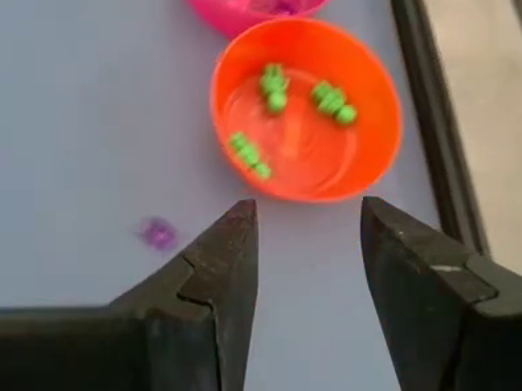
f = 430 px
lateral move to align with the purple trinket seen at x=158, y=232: 7 centimetres to the left
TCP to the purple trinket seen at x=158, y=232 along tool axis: 12 centimetres
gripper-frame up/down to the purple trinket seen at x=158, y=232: 8 centimetres down
